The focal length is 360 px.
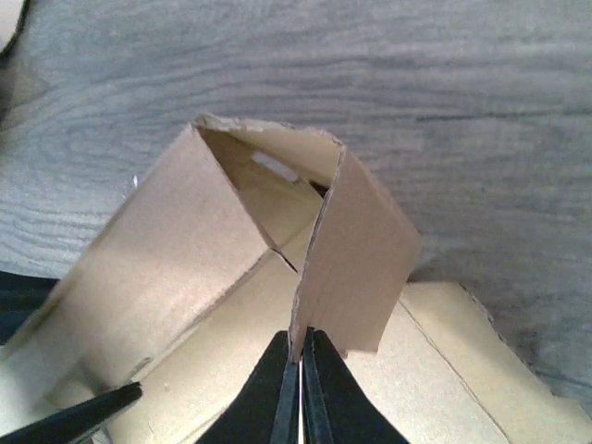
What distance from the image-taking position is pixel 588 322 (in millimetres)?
135

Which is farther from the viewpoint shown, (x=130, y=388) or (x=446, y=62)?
(x=446, y=62)

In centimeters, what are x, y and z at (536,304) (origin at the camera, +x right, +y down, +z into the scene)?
(9.6, 3.3, 14.3)

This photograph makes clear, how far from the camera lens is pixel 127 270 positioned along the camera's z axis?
0.119 metres

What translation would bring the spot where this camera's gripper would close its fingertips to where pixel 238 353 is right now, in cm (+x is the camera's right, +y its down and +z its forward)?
(-3.3, 4.0, 10.8)

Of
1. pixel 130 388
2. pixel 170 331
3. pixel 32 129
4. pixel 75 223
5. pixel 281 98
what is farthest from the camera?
pixel 32 129

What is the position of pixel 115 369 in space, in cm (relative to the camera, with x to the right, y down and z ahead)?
(-6.3, 5.2, 12.7)

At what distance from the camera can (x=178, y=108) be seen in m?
0.239

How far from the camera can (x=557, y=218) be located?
14.2 centimetres

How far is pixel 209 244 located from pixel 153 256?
0.023 m

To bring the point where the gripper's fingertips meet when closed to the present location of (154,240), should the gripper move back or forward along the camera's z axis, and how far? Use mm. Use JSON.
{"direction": "forward", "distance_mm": 19}

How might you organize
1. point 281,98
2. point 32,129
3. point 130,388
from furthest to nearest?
point 32,129 → point 281,98 → point 130,388

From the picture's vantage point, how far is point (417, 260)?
0.164m

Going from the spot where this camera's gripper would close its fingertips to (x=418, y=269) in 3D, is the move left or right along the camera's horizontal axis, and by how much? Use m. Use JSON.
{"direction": "right", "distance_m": 0.055}

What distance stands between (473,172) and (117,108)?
0.806 ft

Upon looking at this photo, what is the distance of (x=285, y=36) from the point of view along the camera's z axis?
206mm

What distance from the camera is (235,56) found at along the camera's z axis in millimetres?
221

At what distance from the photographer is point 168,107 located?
0.796 ft

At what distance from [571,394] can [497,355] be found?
0.087 feet

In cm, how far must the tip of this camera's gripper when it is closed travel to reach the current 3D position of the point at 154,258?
5.5

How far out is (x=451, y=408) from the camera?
6.01 inches

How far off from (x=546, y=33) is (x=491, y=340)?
129mm

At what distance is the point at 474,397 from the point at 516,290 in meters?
0.048

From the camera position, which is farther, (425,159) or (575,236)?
(425,159)

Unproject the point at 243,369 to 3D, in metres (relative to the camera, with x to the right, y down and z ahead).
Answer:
(-0.028, 0.083, 0.201)

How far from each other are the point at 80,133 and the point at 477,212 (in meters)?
0.290

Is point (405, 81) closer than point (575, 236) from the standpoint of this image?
No
